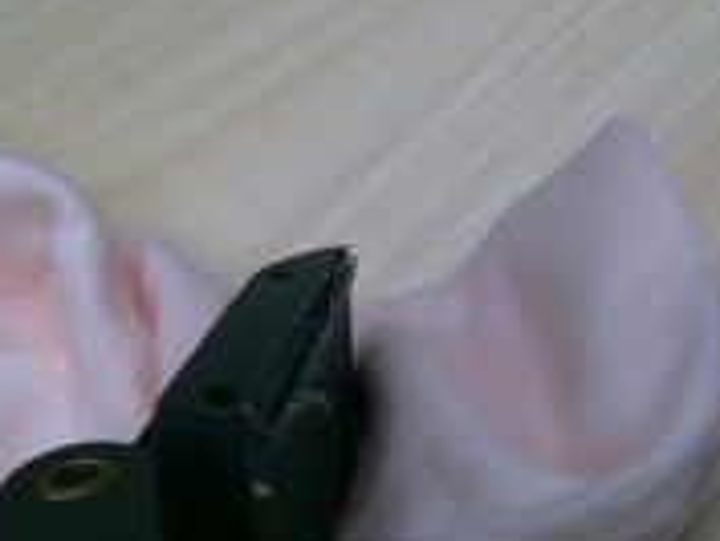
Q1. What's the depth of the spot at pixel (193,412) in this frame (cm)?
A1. 7

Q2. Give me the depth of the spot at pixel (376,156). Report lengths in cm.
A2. 16

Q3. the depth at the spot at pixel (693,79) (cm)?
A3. 15

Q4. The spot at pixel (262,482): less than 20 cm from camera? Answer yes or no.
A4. yes

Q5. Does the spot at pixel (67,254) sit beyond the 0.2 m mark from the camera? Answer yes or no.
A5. no

